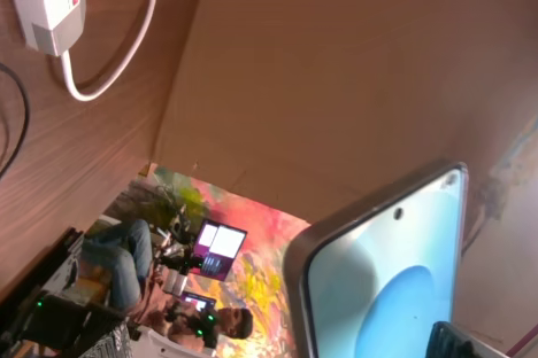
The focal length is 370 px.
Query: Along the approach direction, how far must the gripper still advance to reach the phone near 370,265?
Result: Something like 1.2 cm.
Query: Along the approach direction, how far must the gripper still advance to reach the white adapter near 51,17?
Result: Something like 24.9 cm.
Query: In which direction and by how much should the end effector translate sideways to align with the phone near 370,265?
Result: About 2.4 cm right.
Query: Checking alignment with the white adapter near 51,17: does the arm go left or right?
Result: Left, no doubt.
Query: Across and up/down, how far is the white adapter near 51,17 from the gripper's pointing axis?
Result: Go 17.9 cm left and 7.9 cm up.
